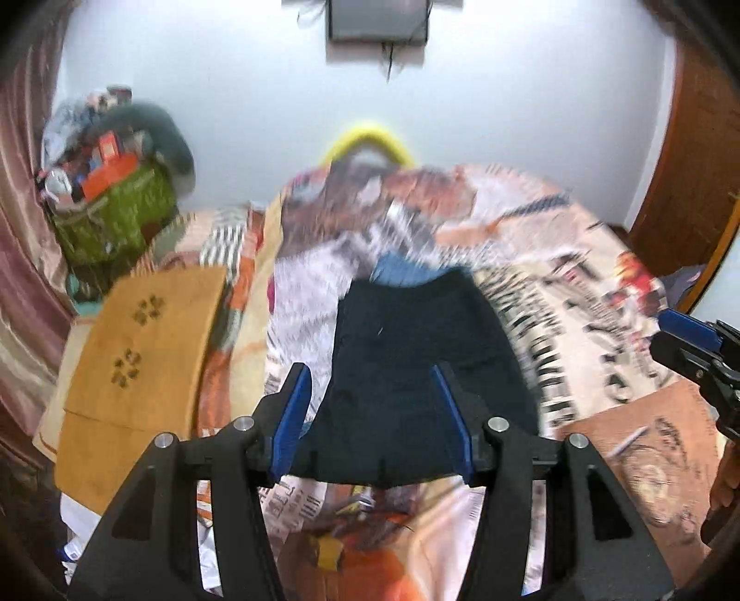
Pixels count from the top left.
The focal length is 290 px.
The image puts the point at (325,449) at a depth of 24 centimetres.
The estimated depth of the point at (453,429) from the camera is 8 centimetres.
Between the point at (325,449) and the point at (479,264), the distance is 40 centimetres.
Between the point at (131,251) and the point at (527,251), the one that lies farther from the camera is the point at (131,251).
